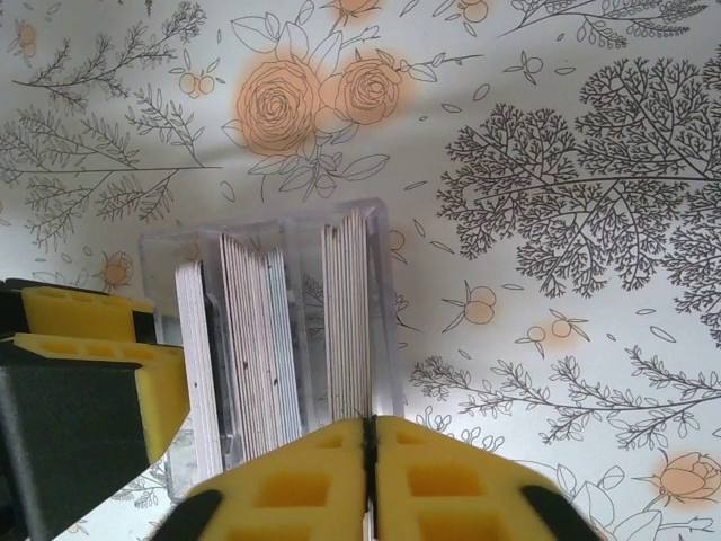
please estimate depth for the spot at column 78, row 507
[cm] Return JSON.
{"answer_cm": 13.3}

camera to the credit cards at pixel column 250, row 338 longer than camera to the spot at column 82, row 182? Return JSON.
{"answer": false}

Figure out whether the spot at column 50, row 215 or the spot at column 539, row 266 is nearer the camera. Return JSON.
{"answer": "spot at column 539, row 266"}

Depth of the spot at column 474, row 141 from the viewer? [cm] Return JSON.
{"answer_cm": 16.8}

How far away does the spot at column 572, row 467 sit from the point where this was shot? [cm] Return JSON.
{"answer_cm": 16.6}

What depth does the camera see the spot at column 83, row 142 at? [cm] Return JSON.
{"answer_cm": 22.3}

